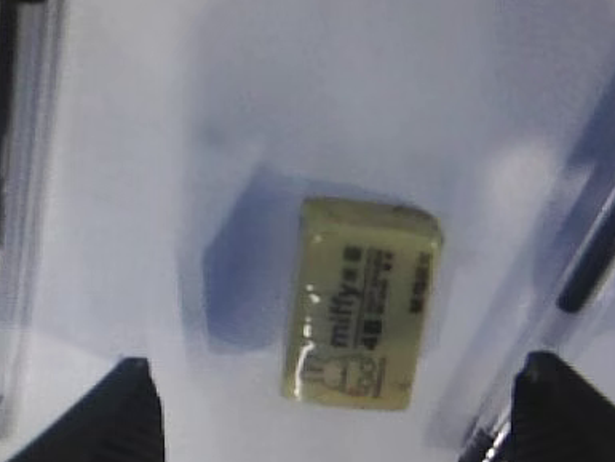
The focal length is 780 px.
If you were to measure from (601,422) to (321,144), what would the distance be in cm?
5.8

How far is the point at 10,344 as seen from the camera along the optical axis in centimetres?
14.0

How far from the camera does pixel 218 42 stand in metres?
0.117

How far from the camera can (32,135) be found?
124 mm

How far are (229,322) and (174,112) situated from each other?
0.038 meters

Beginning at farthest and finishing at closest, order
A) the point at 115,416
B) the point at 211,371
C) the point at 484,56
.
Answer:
the point at 211,371 → the point at 484,56 → the point at 115,416

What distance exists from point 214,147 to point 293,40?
2.1 cm

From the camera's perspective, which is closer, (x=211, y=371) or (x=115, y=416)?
(x=115, y=416)

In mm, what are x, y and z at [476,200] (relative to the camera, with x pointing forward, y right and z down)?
(127, 28, -5)

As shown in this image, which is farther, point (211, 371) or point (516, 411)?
point (211, 371)

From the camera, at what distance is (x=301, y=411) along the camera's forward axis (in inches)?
5.73

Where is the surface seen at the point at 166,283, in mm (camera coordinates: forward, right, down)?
(134, -24, 9)

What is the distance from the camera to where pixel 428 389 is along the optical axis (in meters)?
0.143

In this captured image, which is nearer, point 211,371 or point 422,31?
point 422,31

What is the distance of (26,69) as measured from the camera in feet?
0.387

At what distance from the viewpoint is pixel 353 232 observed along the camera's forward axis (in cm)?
11.8

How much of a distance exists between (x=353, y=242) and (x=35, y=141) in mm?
52

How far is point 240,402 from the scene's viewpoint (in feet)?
0.474

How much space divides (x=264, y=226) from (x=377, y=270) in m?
0.022

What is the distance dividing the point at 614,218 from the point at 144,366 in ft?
0.251

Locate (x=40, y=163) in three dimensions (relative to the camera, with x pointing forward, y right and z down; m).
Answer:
(0.126, -0.042, -0.011)

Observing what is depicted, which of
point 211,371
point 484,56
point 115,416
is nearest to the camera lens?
point 115,416

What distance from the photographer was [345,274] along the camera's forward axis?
120 mm
